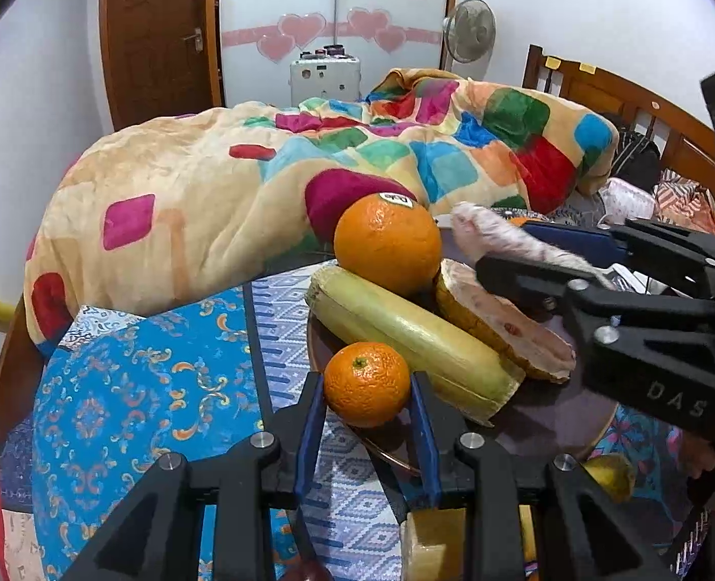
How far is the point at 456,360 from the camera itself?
0.419 ft

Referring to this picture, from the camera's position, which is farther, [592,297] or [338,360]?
[338,360]

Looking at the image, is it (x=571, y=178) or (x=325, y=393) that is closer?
(x=325, y=393)

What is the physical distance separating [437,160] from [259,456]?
0.53m

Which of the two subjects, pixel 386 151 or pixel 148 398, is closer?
pixel 148 398

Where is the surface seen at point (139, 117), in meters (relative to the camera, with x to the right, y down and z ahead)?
(-1.684, -1.339, 1.700)

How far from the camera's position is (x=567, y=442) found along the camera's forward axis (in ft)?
0.37

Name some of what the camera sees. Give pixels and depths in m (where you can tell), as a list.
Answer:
- standing fan (469, 26)
- brown plate (546, 422): 0.131 m
- small round orange mandarin (367, 383): 0.104 m
- green banana (409, 335): 0.137 m

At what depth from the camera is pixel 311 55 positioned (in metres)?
1.27

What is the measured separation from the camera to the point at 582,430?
11.5cm

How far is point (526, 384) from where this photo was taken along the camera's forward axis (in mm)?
151

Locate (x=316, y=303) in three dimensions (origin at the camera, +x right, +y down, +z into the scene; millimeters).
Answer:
(-21, 7, 161)

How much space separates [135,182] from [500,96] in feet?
2.46

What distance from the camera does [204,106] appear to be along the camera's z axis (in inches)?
73.58

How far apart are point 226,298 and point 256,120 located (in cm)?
63.9

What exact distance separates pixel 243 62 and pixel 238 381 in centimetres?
193.0

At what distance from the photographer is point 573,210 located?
0.56 meters

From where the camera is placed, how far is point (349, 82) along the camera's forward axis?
1344mm
